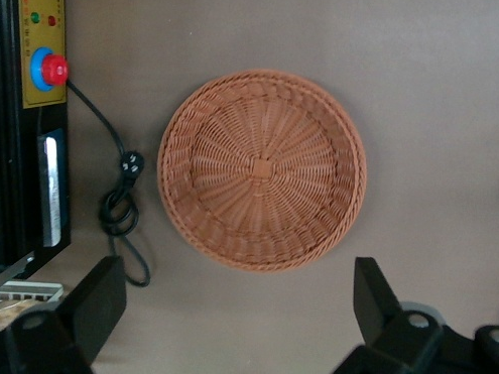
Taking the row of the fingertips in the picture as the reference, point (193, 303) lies below it.
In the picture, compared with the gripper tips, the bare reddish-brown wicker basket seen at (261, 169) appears higher.
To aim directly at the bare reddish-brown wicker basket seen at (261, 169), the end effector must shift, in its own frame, down.
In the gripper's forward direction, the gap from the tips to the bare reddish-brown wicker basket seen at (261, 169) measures 42cm.
